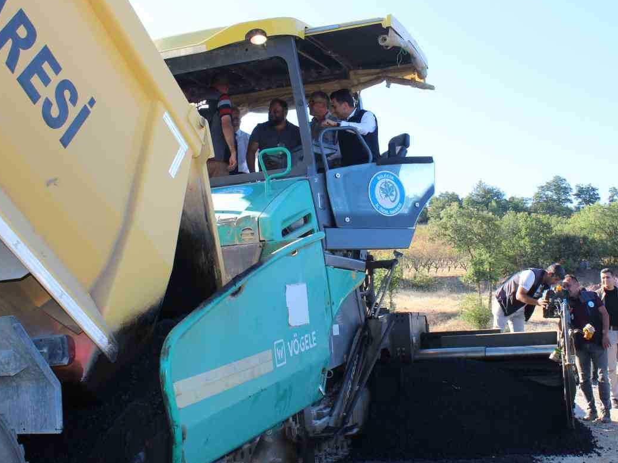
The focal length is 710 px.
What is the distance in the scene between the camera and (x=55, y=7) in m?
2.60

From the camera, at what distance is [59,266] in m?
2.57

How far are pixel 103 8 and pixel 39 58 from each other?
426mm

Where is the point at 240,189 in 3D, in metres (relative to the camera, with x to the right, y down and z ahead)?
(-0.48, -0.30, 5.04)

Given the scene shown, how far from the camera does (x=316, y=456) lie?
518 centimetres

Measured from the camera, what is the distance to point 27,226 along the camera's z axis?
247 cm

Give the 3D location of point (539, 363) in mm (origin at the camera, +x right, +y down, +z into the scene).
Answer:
(2134, 1219, 6574)

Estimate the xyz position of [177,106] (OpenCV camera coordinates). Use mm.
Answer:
(-606, -576, 3291)

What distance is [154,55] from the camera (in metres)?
3.12

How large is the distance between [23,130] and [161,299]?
42.1 inches

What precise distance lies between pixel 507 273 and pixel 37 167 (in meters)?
28.7

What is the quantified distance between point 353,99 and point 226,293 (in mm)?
3380

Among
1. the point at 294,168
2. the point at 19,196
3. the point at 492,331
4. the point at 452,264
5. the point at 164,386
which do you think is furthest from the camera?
the point at 452,264

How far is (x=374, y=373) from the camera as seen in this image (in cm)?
628

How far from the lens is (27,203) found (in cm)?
248

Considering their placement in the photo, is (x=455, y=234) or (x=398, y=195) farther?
(x=455, y=234)

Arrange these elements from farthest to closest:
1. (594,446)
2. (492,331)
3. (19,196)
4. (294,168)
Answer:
(492,331) → (594,446) → (294,168) → (19,196)

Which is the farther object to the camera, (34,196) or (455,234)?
(455,234)

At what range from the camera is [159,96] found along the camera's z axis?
3.15 metres

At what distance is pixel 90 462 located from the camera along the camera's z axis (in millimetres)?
3274

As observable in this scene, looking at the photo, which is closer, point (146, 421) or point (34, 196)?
point (34, 196)

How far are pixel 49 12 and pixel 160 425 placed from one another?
179cm

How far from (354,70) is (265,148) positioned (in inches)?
54.6
